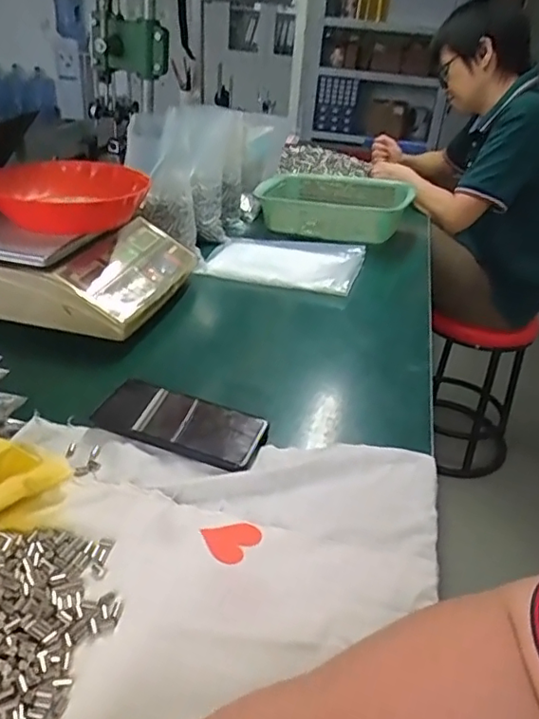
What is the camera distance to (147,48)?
1416 millimetres

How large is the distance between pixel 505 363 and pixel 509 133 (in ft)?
2.369

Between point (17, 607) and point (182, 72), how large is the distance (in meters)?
1.789

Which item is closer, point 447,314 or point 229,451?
point 229,451

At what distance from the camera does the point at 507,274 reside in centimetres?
133.5

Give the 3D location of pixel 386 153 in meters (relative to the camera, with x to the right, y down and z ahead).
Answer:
(0.306, -0.539, 1.465)

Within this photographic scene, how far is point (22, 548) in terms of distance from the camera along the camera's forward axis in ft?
1.345

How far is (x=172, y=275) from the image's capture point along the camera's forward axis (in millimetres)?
806

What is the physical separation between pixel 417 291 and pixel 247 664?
92.7 cm

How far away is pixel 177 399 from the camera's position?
580mm

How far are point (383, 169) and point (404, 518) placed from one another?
1107 mm

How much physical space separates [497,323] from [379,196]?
495mm

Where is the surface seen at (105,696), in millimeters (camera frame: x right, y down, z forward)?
(-98, 202, 336)

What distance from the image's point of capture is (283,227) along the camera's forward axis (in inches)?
43.60

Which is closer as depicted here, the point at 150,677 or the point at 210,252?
the point at 150,677

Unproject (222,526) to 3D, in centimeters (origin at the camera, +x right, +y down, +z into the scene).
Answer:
(-3.8, 13.5, 45.2)

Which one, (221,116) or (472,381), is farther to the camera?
(472,381)

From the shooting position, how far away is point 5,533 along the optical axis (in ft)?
1.417

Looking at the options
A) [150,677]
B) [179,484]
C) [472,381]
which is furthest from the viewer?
[472,381]

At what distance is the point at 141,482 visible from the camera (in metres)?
0.484

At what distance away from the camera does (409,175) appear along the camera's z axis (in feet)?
4.164

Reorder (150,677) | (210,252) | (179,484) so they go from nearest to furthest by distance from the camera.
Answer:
(150,677), (179,484), (210,252)

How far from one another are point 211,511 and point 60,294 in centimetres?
34.3
